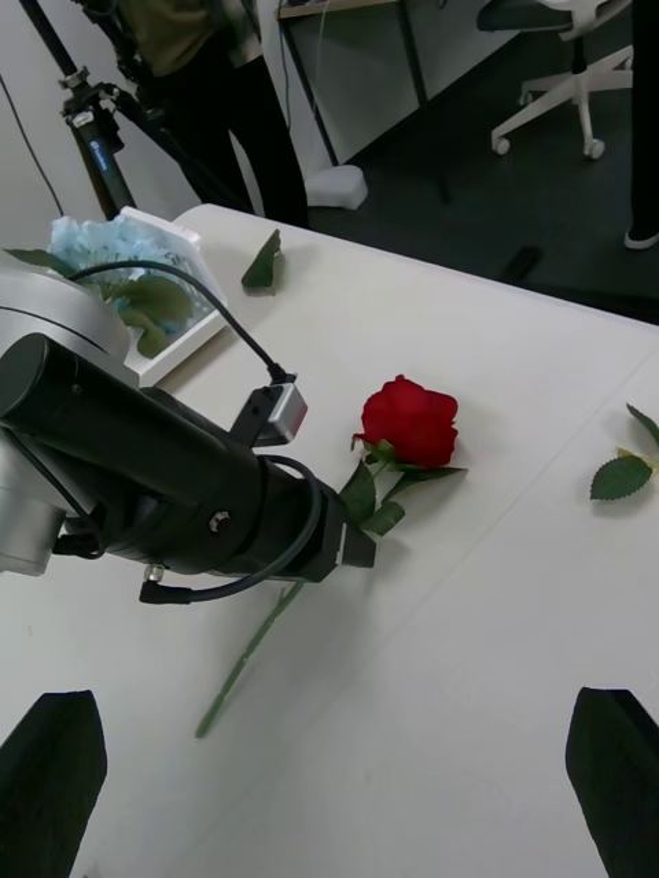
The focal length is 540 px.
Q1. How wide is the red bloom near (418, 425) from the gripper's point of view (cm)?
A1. ~7.7 cm

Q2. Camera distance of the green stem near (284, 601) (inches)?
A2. ~16.3 in

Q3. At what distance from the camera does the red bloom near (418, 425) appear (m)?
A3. ~0.406 m

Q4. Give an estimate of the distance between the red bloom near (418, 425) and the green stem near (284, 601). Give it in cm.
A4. ~16.8 cm

